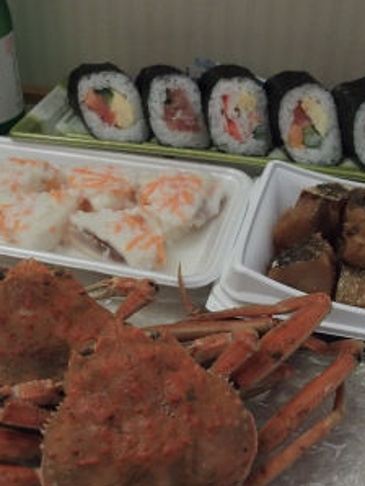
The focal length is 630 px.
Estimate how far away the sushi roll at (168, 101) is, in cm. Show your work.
Opposite edges: (161, 64), (185, 147)
Actual span ≈ 5.8 cm
Span in pixels = √((185 − 161)² + (147 − 64)²) = 86 px
Distance from the camera = focal length × actual span / span in pixels = 630 × 5.8 / 86 = 42.5 cm
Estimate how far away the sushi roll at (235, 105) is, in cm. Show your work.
Opposite edges: (226, 64), (246, 156)
Actual span ≈ 6.2 cm
Span in pixels = √((246 − 226)² + (156 − 64)²) = 94 px
Distance from the camera = focal length × actual span / span in pixels = 630 × 6.2 / 94 = 41.6 cm
